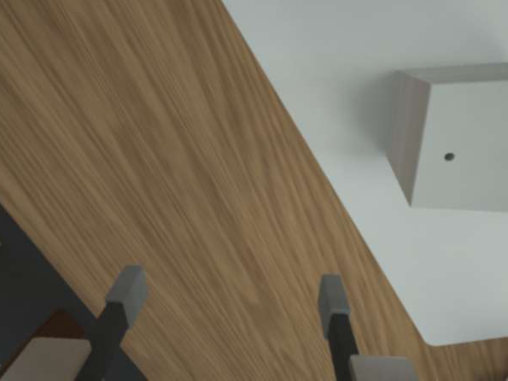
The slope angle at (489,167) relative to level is 0 deg.
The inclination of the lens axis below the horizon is 58 deg.
